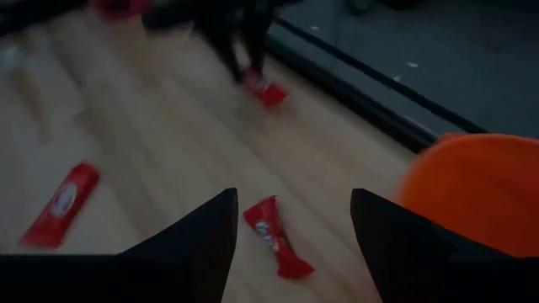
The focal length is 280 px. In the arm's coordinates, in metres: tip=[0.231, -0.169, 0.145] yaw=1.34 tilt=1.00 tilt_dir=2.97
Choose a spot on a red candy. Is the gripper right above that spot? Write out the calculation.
Red candy: pixel (261, 215)
Where the gripper would land: (301, 283)
Offset right in the picture: about -0.034 m
Offset up in the picture: about 0.056 m
Picture right, in the arm's axes = (cos(yaw), sin(yaw)) = (cos(1.34), sin(1.34)) = (0.229, 0.973)
Picture up, in the arm's axes = (-sin(yaw), cos(yaw)) = (-0.973, 0.229)
Move = offset right * picture right + offset up * picture up = -0.034 * (0.229, 0.973) + 0.056 * (-0.973, 0.229) = (-0.062, -0.020) m
Target = tip + move = (0.231, -0.169) + (-0.062, -0.020) = (0.169, -0.189) m
Distance to move = sqrt((-0.062)^2 + (-0.020)^2) = 0.065 m
Lined up (within 0.02 m)? 0.065 >= 0.02, so no
